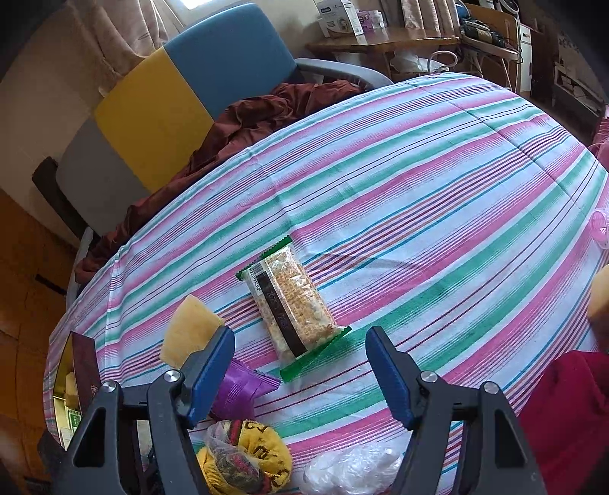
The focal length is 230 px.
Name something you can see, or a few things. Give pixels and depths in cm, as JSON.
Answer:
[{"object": "crispy rice bar packet", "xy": [290, 300], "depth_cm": 17.9}, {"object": "yellow sponge", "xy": [188, 329], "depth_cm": 15.4}]

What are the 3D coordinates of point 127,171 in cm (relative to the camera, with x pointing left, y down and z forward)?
(68.8, -37.6, 69.2)

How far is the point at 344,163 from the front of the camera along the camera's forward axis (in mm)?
261

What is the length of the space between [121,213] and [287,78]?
87.6 cm

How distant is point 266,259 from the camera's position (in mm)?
208

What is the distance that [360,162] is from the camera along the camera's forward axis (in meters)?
0.254

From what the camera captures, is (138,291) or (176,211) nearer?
(138,291)

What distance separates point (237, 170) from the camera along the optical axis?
33.6 centimetres

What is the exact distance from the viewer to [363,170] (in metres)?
0.247

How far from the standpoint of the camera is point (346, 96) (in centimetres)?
42.2

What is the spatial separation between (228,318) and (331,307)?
102 mm

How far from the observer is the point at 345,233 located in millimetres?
216

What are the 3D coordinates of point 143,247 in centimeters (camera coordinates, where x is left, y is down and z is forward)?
(27.5, -3.2, 34.5)

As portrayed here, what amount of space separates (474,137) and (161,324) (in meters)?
0.472

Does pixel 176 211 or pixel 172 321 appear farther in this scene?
pixel 176 211

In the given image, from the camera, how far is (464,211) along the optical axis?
0.586 feet

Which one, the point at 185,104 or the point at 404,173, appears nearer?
the point at 404,173

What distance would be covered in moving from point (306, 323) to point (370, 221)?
11.3 cm
